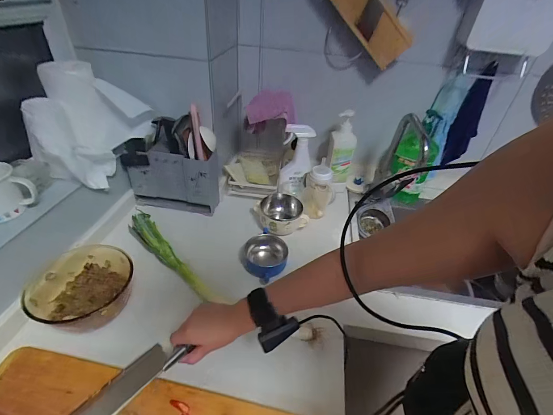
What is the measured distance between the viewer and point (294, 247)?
967 mm

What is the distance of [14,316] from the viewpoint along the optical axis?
22.77 inches

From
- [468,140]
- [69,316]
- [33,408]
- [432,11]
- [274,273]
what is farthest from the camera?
[468,140]

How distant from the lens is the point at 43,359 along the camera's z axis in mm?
518

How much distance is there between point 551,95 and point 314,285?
1.03m

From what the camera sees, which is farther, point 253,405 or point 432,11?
point 432,11

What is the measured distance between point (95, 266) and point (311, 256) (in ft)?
2.02

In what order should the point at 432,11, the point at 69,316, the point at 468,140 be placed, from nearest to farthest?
the point at 69,316
the point at 432,11
the point at 468,140

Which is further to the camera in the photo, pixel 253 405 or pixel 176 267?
pixel 176 267

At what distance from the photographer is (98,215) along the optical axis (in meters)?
0.81

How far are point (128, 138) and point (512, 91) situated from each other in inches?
44.71

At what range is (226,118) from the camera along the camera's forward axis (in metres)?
1.09

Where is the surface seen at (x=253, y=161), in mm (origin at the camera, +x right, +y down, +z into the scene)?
(-82, -164, 1063)

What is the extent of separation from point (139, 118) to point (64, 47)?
246mm

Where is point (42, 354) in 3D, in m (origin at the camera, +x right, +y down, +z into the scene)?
(-0.412, 0.259, 0.523)

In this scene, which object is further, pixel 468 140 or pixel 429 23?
pixel 468 140

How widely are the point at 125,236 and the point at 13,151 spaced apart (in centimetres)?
32.7

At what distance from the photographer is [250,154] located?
1.10m

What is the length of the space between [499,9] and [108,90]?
97.9cm

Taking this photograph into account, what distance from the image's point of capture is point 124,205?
85.0 cm

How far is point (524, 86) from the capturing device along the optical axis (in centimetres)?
89.5

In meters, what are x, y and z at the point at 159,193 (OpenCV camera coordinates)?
(-0.345, -0.042, 0.877)

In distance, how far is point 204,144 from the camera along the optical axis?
804 mm
